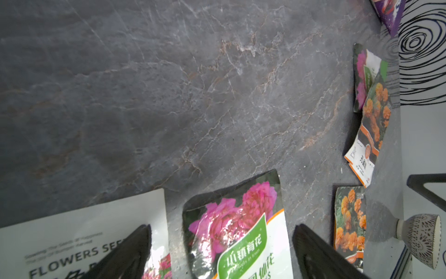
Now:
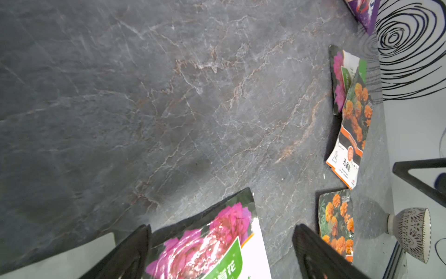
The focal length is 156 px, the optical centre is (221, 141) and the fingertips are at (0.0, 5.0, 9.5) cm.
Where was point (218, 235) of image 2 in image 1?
[249, 207]
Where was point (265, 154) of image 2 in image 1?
[291, 140]
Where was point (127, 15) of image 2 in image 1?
out of view
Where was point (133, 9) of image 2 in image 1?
out of view
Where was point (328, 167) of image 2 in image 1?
[345, 162]
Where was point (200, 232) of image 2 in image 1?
[234, 201]
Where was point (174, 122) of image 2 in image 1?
[217, 98]
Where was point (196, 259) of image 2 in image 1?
[230, 226]
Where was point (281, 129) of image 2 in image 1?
[306, 119]
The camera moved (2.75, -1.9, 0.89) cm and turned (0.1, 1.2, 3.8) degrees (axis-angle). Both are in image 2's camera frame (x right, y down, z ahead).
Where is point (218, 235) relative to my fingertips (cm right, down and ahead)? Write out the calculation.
Same point in image 1: (249, 207)
Lens distortion: small
Without the rotation = (249, 207) rotated by (-0.1, -1.2, -3.8) degrees = (250, 205)
Disparity in x = 250 - 218 = 32 px
Pixels from centre = 250 - 221 = 29 px
Depth = (focal length * move right - pixels from centre * move ahead) / disparity = (156 * 2.75 - 29 * 0.89) / 32 = (429 - 25.81) / 32 = 403.19 / 32 = 12.6 cm
Right of the camera: about -0.2 cm
Down from the camera: about 7.1 cm
Offset = (right, down, depth) - fingertips = (-0.2, 7.1, 12.6) - (0.0, 5.0, 9.5) = (-0.2, 2.1, 3.1) cm
Would the fingertips close on that exact spot? no
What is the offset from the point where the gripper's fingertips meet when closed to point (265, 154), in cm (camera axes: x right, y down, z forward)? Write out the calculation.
Same point in image 1: (291, 140)
Lens distortion: small
Without the rotation = (291, 140) rotated by (-0.1, -1.2, -3.8) degrees = (287, 136)
Disparity in x = 287 - 265 = 22 px
Pixels from centre = 287 - 221 = 66 px
Depth = (focal length * move right - pixels from centre * move ahead) / disparity = (156 * 2.75 - 66 * 0.89) / 22 = (429 - 58.74) / 22 = 370.26 / 22 = 16.8 cm
Right of the camera = (x - centre x) * depth / focal length = (265 - 221) * 16.8 / 156 = 4.7 cm
Down from the camera = (y - centre y) * depth / focal length = (154 - 141) * 16.8 / 156 = 1.4 cm
Offset = (right, down, depth) - fingertips = (4.7, 1.4, 16.8) - (0.0, 5.0, 9.5) = (4.7, -3.6, 7.3) cm
Would the fingertips close on that exact spot? no
